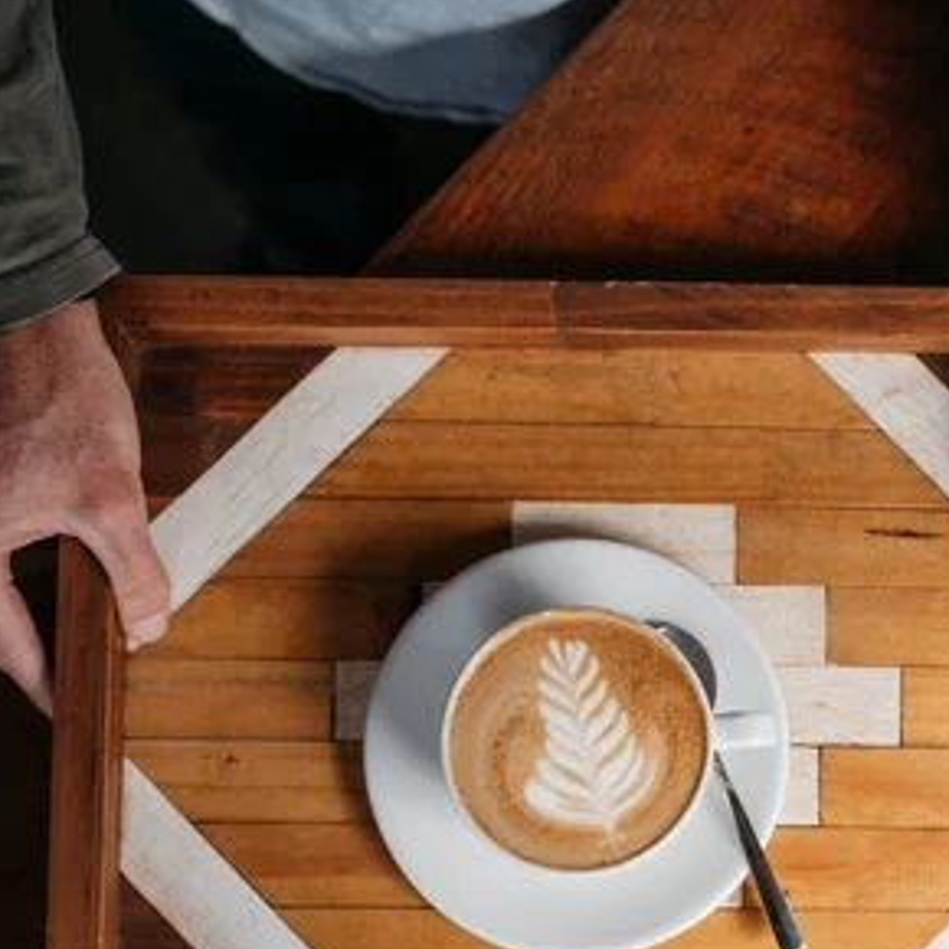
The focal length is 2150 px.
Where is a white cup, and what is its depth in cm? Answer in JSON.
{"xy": [715, 731], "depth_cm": 76.5}
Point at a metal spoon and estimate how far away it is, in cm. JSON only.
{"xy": [741, 819], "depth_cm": 77.9}
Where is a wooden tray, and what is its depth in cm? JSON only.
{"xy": [859, 643], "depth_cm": 80.8}
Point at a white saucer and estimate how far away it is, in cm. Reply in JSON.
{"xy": [492, 872], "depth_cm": 79.1}
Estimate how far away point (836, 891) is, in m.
0.798
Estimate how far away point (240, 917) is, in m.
0.794
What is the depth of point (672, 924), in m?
0.779
